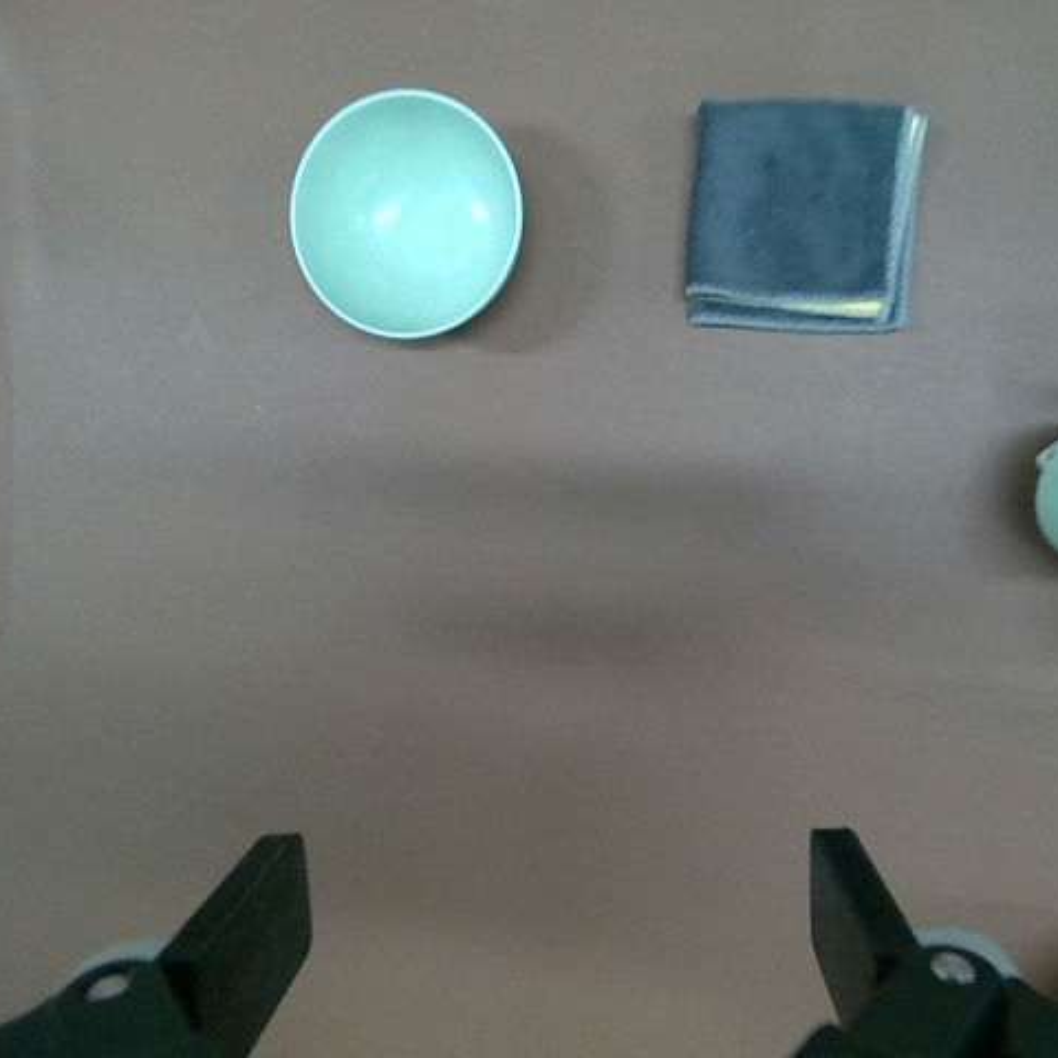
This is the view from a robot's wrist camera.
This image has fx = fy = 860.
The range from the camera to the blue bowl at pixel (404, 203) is 20.2 in.
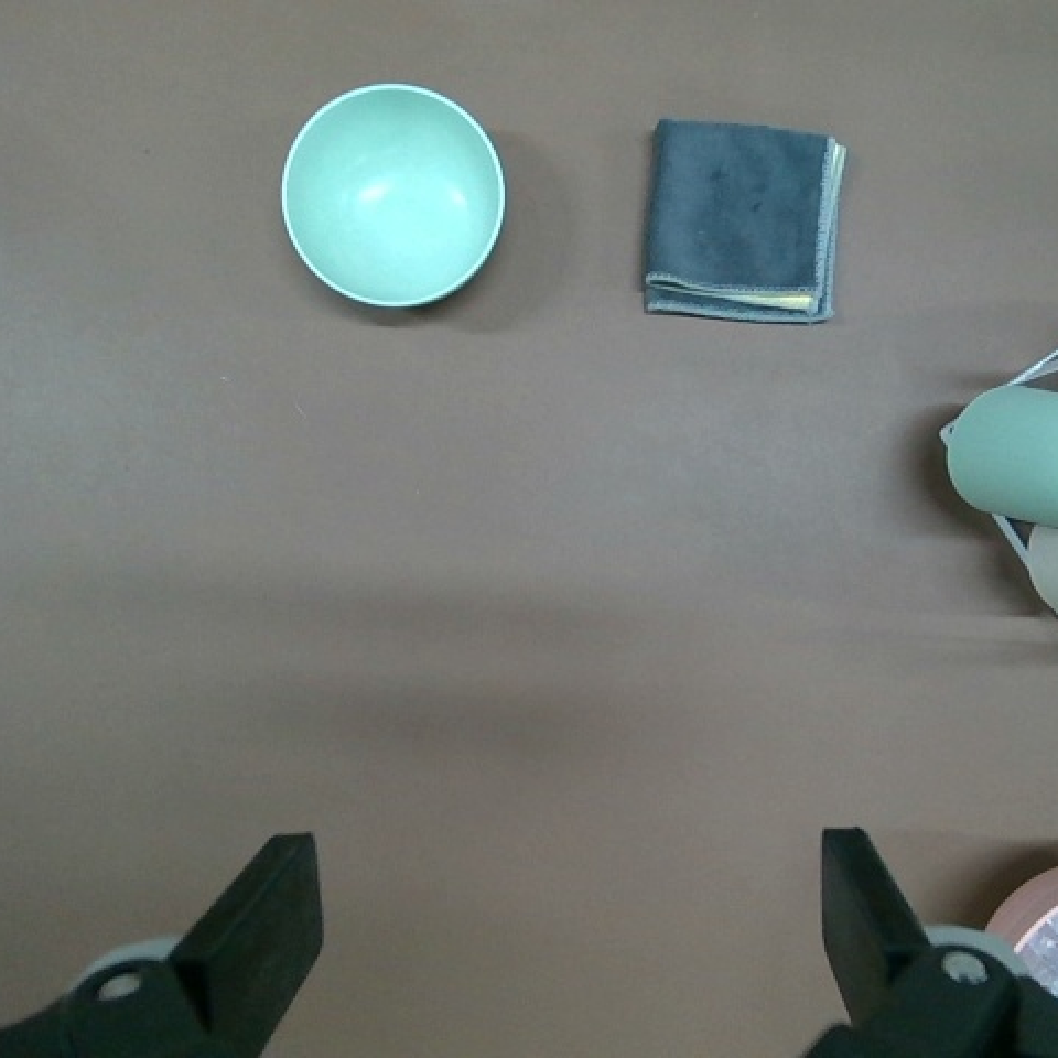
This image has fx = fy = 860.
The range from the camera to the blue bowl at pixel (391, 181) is 21.8 in.
